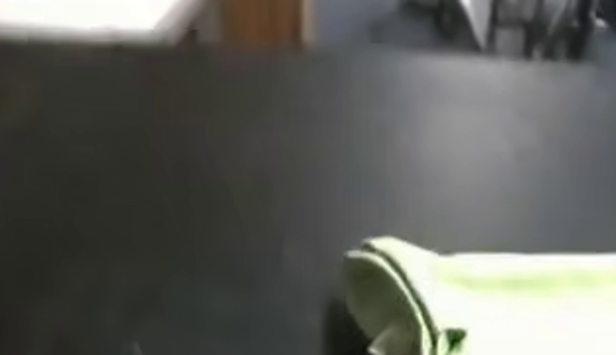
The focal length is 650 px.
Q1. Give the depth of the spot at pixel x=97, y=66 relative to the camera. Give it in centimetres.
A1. Looks like 51.8 centimetres.

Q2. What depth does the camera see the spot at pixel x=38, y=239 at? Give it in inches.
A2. That's 12.6 inches.

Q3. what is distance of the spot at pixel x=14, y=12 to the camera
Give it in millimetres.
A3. Roughly 649 millimetres.

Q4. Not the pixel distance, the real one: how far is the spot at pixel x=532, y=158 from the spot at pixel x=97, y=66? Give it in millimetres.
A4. The distance is about 325 millimetres.

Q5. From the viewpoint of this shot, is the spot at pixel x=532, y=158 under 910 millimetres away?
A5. yes

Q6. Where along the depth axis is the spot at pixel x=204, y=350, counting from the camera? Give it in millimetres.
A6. I'd estimate 255 millimetres.

